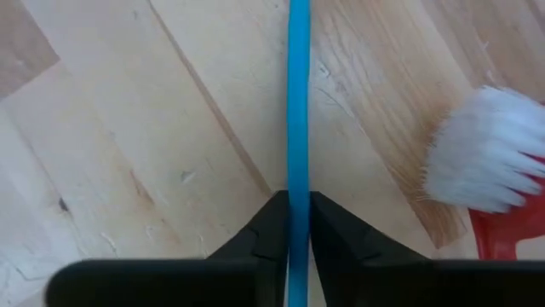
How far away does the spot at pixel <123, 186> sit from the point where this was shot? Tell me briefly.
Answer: 117 millimetres, roughly.
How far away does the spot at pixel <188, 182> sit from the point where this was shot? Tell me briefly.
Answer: 115 millimetres, roughly.
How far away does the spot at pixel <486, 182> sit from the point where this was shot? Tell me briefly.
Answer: 83 millimetres, roughly.
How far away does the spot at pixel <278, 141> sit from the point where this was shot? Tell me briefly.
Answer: 110 millimetres, roughly.
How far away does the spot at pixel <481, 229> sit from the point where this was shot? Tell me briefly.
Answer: 94 millimetres, roughly.
